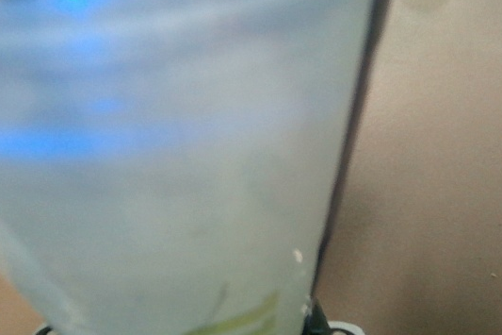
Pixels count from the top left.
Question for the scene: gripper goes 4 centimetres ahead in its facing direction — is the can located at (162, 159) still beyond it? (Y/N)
Y.

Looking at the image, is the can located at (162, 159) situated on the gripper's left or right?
left

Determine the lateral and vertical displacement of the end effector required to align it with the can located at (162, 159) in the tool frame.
Left by 3.7 centimetres / up by 6.4 centimetres.

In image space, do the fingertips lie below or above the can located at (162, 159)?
Below.

